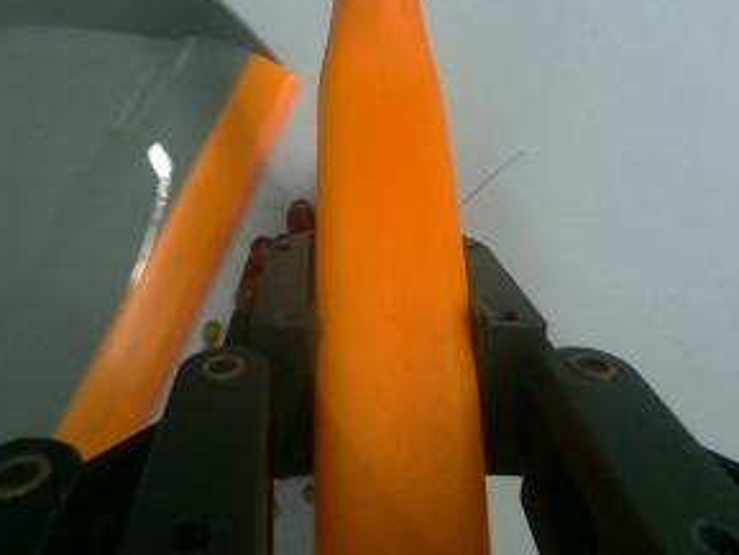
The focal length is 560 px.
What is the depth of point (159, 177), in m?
0.157
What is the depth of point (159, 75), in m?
0.170
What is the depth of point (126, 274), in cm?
14.6
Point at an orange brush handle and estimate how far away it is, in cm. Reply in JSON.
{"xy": [402, 487], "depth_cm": 7.0}
